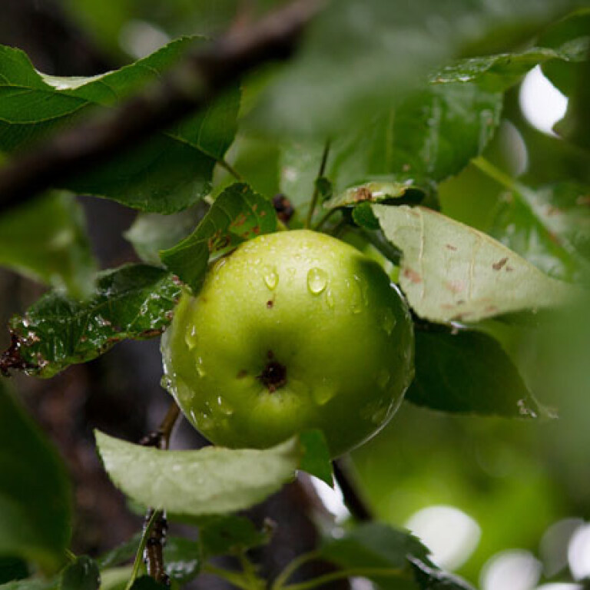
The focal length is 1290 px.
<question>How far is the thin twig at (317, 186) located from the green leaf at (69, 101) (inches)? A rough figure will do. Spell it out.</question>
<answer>three inches</answer>
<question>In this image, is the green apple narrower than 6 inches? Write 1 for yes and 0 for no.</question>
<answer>1</answer>
